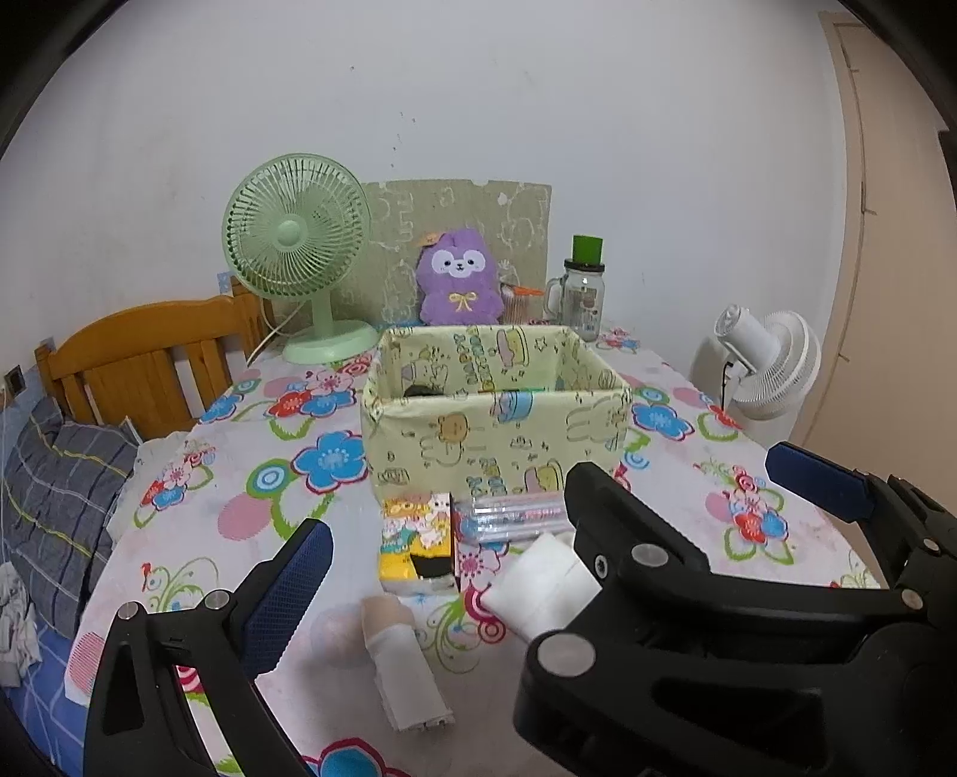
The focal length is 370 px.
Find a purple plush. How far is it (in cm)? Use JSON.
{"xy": [456, 274], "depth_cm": 57.2}
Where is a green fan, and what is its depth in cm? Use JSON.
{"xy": [297, 217], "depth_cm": 37.7}
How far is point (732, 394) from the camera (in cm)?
72.7
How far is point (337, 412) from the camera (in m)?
0.41
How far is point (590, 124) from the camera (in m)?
0.53
